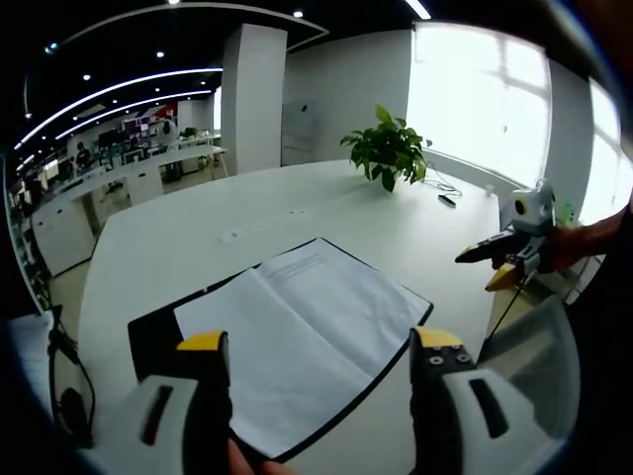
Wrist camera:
Find the depth of the folder at <298, 328>. Roughly is fine. Spell it out.
Two hundred ninety-two millimetres.
From where the camera is, is the spot at pixel <235, 377> the more distant one compared to the potted plant at <388, 148>?
Nope.
I'd like to know which is nearer the camera: the spot at pixel <220, 186> or the spot at pixel <333, 61>.
The spot at pixel <220, 186>.
Is the spot at pixel <279, 230> nearer to the point the photo was taken from than the spot at pixel <298, 193>?
Yep.
dist the potted plant at <388, 148> to the folder at <298, 328>? Roughly is fine. Spell it out.
Seven hundred eighty millimetres.
Which is the far one, the spot at pixel <343, 66> or the spot at pixel <359, 132>?
The spot at pixel <343, 66>.
